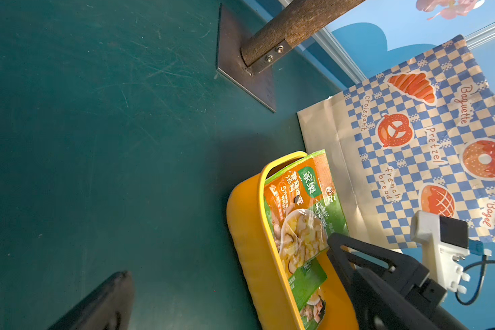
(1) Answer right or left: which side of the gripper is the yellow oblong plastic tray at (264, 274) on in the image?
Solution: right
(2) With a reach of 60 cm from the fingertips, would the gripper be unable to touch the metal base plate at (258, 84) without moving the arm?
Solution: No.
(3) Where is the yellow oblong plastic tray at (264, 274) vertically in the frame compared to the metal base plate at (258, 84), up or down?
Solution: down
(4) Along the camera's depth axis, is the metal base plate at (258, 84) closer or farther than the yellow oblong plastic tray at (264, 274)?
Solution: farther
